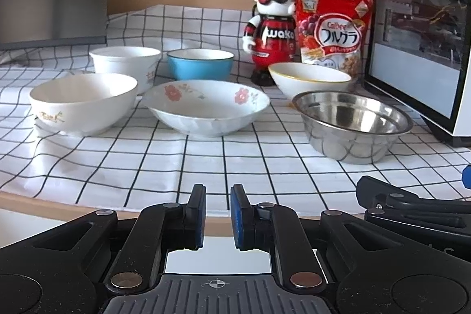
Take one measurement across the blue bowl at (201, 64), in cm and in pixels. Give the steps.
Physical size ≈ 12.8 cm
Opposite edges: (168, 64), (232, 64)
Size in pixels = 232 - 168 = 64 px
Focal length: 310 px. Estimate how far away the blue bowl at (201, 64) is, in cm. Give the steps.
Depth = focal length × physical size / size in pixels = 310 × 12.8 / 64 = 62.0 cm
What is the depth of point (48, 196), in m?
0.26
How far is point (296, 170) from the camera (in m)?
0.34
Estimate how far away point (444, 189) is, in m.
0.29
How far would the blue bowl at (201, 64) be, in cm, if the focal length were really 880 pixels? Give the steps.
Depth = focal length × physical size / size in pixels = 880 × 12.8 / 64 = 176.0 cm
